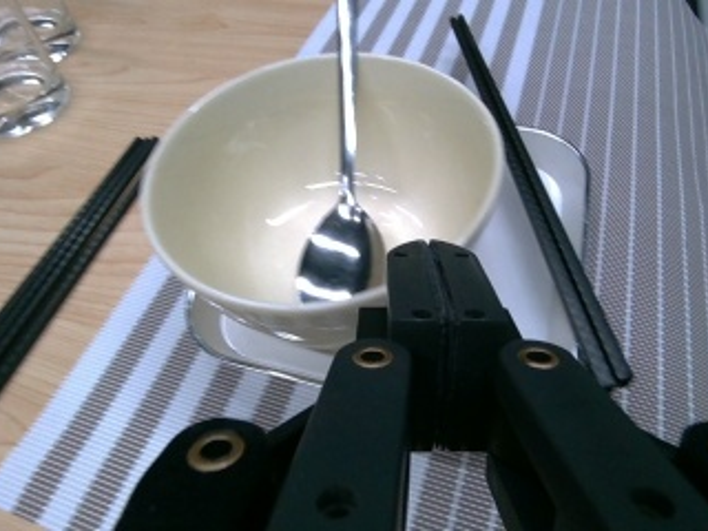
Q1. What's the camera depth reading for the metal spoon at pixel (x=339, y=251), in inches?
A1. Depth: 7.3 in.

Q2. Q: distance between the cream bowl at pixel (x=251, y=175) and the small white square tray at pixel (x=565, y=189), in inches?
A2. That's roughly 5.7 in.

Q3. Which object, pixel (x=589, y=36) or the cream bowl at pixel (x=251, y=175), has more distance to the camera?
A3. It would be pixel (x=589, y=36).

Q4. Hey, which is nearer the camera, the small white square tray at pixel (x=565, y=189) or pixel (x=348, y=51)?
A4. The closer one is pixel (x=348, y=51).

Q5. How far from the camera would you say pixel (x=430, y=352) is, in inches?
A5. Depth: 3.1 in.

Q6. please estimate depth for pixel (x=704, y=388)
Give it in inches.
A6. Maybe 6.9 in.

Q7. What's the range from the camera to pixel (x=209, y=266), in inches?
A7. It's roughly 6.8 in from the lens.

